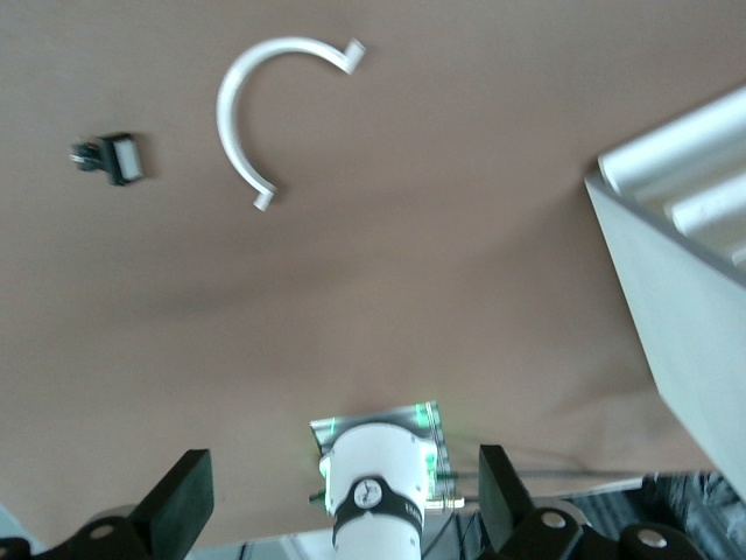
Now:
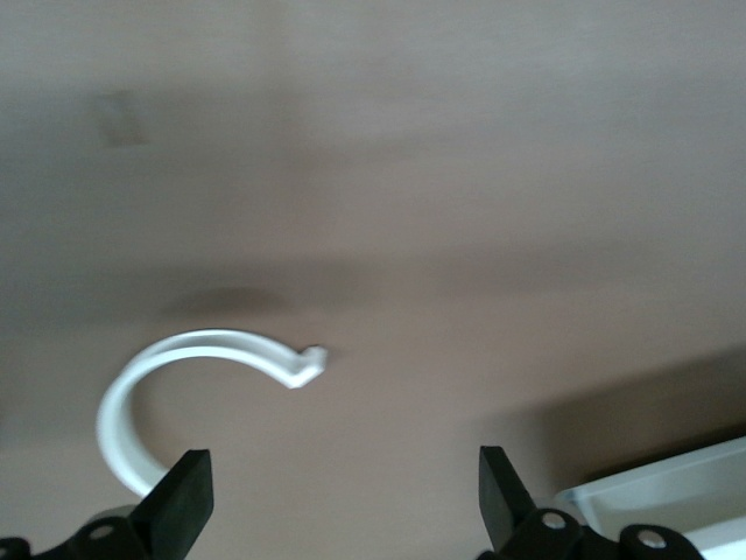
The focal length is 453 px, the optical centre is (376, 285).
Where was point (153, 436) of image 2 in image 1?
[254, 149]
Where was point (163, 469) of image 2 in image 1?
[265, 179]
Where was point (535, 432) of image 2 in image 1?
[553, 107]
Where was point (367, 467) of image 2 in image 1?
[417, 161]
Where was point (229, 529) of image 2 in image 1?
[321, 236]
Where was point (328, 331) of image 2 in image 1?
[363, 27]
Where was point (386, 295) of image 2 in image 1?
out of view
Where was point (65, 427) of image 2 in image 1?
[195, 149]
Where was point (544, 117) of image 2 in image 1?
out of view
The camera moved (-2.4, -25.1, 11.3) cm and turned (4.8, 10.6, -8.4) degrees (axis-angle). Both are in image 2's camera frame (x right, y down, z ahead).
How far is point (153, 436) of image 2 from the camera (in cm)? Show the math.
In image 1: (254, 149)
Lens distortion: small
Without the rotation = (254, 149) rotated by (-4.8, -10.6, 8.4) degrees = (183, 159)
Parallax in y = 159 - 436 = -277 px
Pixels from centre = 159 - 285 = -126 px
Depth = (focal length * move down - pixels from centre * move ahead) / parallax = (453 * (-25.1) - (-126) * 11.3) / (-277) = (-11370.3 - (-1423.8)) / (-277) = -9946.5 / (-277) = 35.9 cm
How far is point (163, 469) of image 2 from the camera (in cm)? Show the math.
In image 1: (265, 179)
Lens distortion: small
Without the rotation = (265, 179) rotated by (-4.8, -10.6, 8.4) degrees = (189, 191)
Parallax in y = 191 - 469 = -278 px
Pixels from centre = 191 - 285 = -94 px
Depth = (focal length * move down - pixels from centre * move ahead) / parallax = (453 * (-25.1) - (-94) * 11.3) / (-278) = (-11370.3 - (-1062.2)) / (-278) = -10308.1 / (-278) = 37.1 cm
